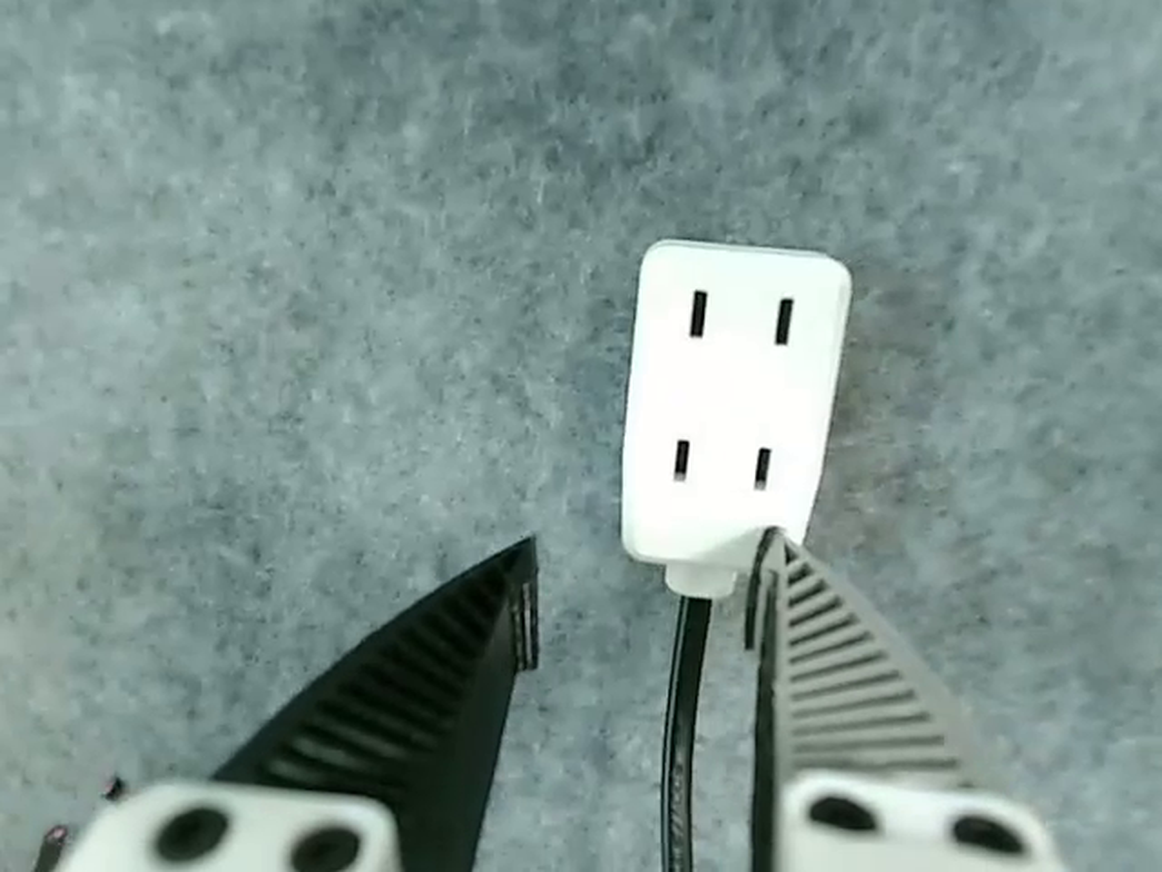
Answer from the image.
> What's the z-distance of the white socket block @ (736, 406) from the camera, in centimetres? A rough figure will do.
12 cm
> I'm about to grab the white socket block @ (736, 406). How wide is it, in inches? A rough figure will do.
1 in
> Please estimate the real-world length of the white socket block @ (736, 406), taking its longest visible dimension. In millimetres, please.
47 mm
